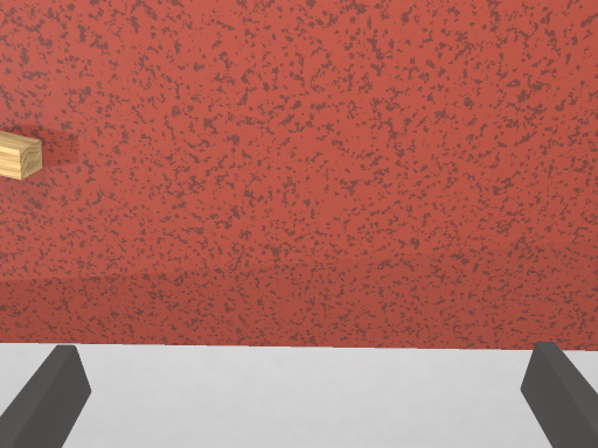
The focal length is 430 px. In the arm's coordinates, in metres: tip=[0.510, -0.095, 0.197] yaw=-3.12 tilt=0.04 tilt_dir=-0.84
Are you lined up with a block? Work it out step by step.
Block: pixel (19, 155)
Where the gripper would land: (310, 156)
Gap right in the picture ~ -0.159 m
Gap up in the picture ~ 0.007 m
Picture right, in the arm's axes = (cos(yaw), sin(yaw)) = (cos(-3.12), sin(-3.12)) = (-1.000, -0.022)
Picture up, in the arm's axes = (-sin(yaw), cos(yaw)) = (0.022, -1.000)
Move = gap right * picture right + gap up * picture up = -0.159 * (-1.000, -0.022) + 0.007 * (0.022, -1.000) = (0.159, -0.004) m
Goal = tip + move = (0.510, -0.095) + (0.159, -0.004) = (0.669, -0.099) m
Distance to move = sqrt(0.159**2 + (-0.004)**2) = 0.159 m
Lined up (within 0.02 m)? 0.159 >= 0.02, so no
